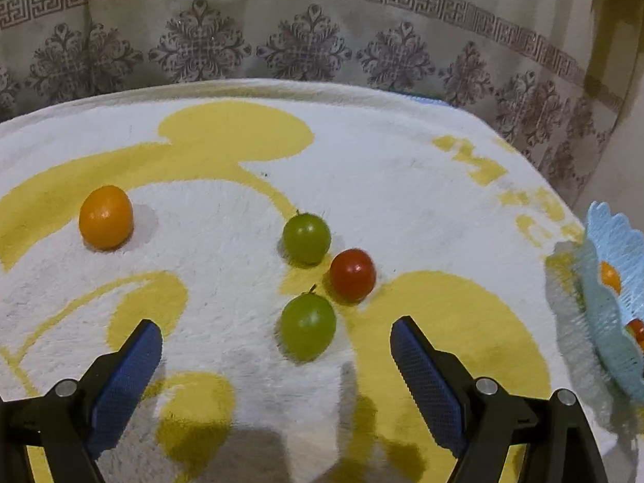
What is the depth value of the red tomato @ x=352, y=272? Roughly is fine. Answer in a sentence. The camera is 17 cm from the red tomato @ x=352, y=272.
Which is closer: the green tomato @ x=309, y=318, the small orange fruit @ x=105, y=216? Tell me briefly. The green tomato, by the look of it.
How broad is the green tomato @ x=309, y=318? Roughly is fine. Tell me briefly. 3 cm, roughly.
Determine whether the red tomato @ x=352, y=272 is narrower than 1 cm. No
